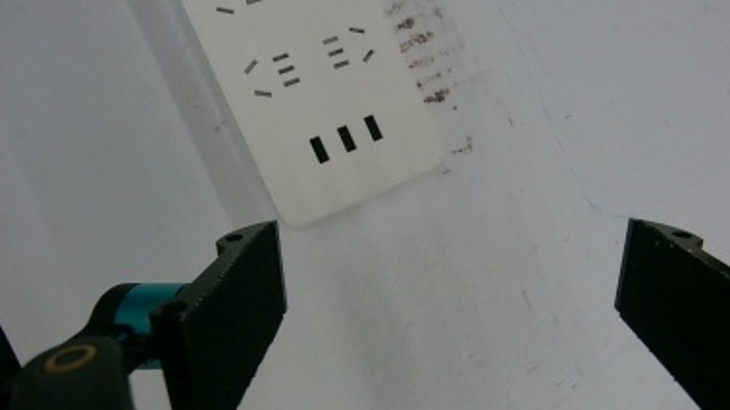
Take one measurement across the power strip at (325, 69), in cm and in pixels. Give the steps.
Actual span ≈ 8.3 cm
Opposite edges: (233, 111), (393, 39)
Span in pixels = sqrt((393 - 233)^2 + (111 - 39)^2) = 175 px
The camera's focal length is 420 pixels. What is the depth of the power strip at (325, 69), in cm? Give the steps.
Depth = focal length * actual span / span in pixels = 420 * 8.3 / 175 = 19.9 cm
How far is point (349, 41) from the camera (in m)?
0.201
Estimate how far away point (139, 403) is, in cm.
19.5
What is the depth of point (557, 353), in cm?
24.2
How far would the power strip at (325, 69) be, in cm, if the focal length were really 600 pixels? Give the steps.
Depth = focal length * actual span / span in pixels = 600 * 8.3 / 175 = 28.5 cm
